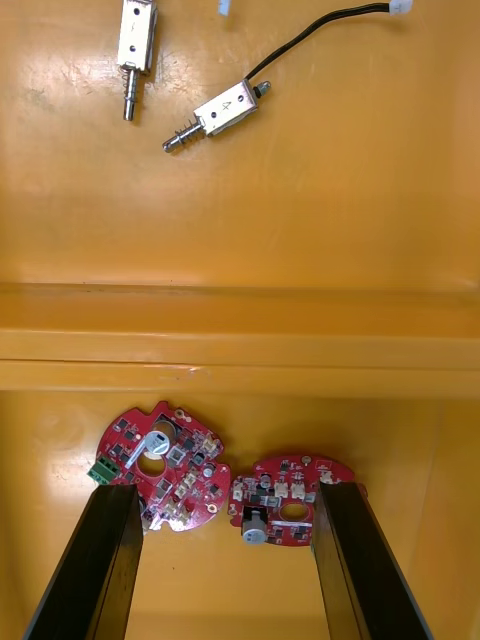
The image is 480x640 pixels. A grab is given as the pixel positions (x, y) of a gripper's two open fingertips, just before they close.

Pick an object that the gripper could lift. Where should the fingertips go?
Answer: [[198, 86], [234, 151]]

